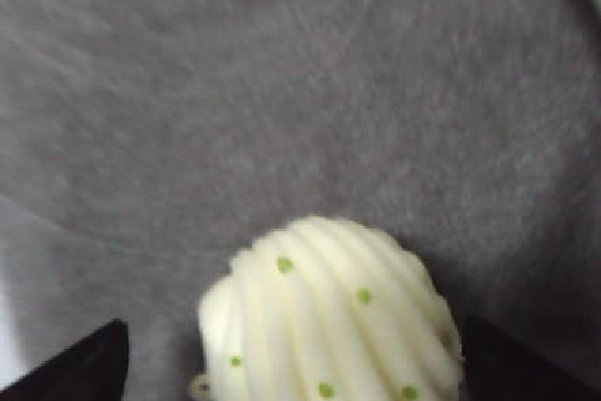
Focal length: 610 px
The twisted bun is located 0.016m from the end effector's fingertips.
